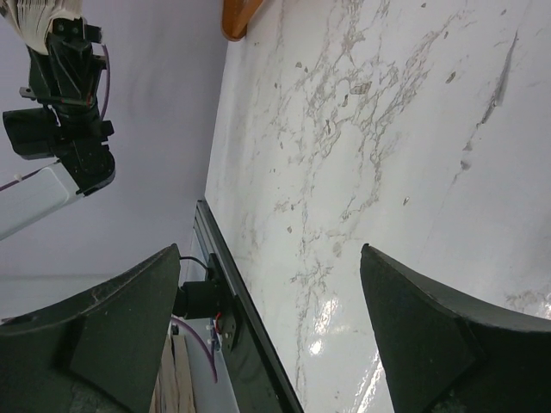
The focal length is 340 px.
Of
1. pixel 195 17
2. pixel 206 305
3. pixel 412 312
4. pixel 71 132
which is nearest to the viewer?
pixel 412 312

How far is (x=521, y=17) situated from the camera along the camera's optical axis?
162 millimetres

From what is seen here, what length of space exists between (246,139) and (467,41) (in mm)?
374

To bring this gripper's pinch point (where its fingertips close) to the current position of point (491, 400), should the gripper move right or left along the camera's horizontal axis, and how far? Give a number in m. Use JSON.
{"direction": "right", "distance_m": 0.044}

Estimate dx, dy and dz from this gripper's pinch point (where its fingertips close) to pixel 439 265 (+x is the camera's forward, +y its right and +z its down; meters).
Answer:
(0.048, 0.100, 0.014)

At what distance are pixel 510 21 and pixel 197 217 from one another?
28.92 inches

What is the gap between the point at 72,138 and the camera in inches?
19.58

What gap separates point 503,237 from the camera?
16.4cm

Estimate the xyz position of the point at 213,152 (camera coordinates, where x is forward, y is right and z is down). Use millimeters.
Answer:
(721, -130, -117)

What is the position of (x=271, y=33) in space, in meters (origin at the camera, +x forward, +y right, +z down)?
(0.455, -0.003, -0.236)

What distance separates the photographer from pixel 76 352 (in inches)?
2.81

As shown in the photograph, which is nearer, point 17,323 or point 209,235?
point 17,323

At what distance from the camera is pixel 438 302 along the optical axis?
0.084 meters

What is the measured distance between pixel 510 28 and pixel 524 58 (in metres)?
0.019

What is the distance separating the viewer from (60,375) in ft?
0.217

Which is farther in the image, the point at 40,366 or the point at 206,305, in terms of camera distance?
the point at 206,305

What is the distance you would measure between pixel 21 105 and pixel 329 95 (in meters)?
0.610

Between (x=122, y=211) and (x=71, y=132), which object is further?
(x=122, y=211)

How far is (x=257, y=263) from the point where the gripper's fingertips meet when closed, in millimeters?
315

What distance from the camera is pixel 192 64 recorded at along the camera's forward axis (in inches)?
27.18

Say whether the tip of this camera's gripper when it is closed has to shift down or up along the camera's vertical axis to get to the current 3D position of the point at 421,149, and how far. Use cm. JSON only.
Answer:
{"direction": "up", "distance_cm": 5.8}

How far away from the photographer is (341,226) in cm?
28.8

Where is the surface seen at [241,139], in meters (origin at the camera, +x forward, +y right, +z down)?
(0.551, -0.053, -0.110)

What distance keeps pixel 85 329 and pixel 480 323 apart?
8.3 cm

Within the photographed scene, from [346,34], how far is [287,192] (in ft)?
0.555

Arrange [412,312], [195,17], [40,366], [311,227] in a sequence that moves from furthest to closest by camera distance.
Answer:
[195,17], [311,227], [412,312], [40,366]

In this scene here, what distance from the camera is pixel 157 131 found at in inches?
28.59
